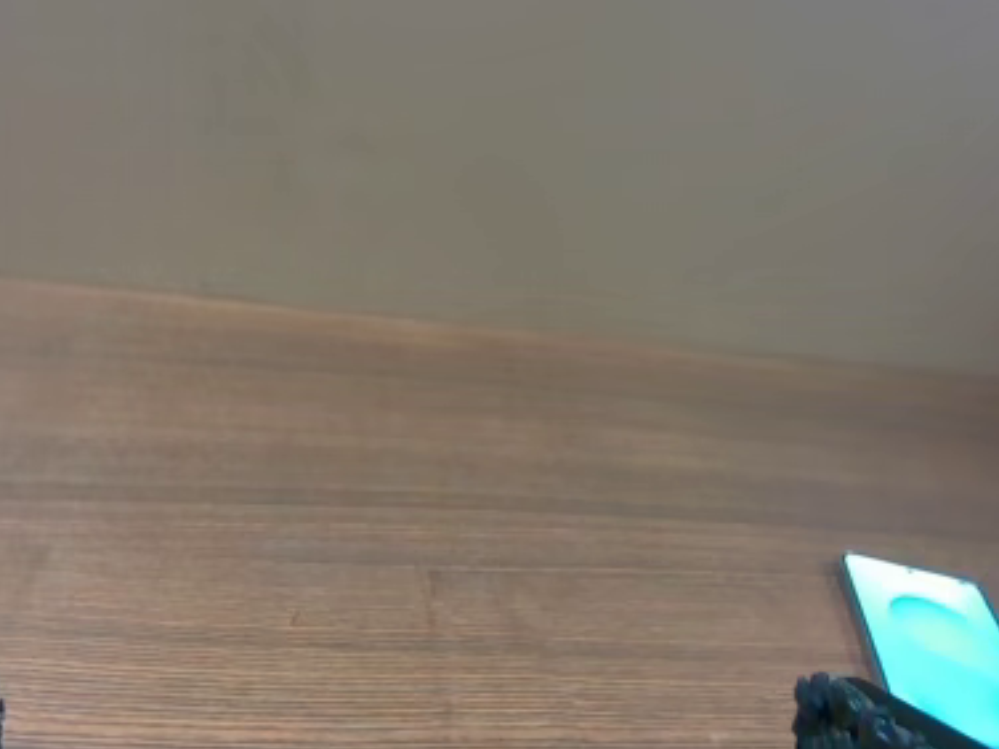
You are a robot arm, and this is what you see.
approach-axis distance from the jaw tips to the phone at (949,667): 0.215 m
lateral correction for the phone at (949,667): Right
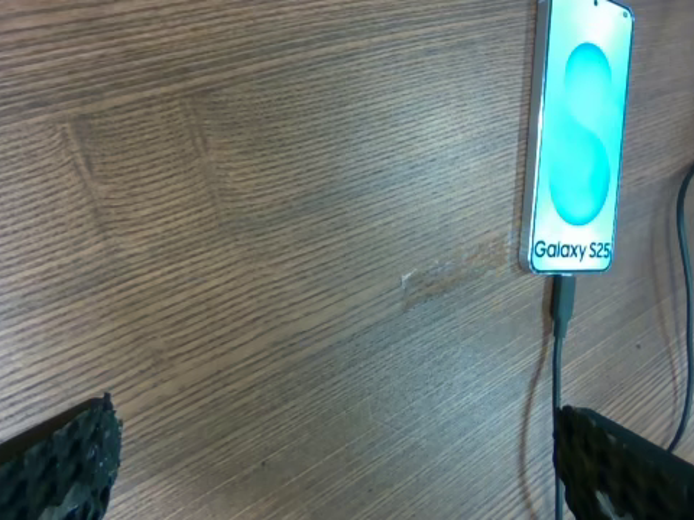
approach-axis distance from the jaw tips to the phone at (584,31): 0.190 m
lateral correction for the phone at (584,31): Right
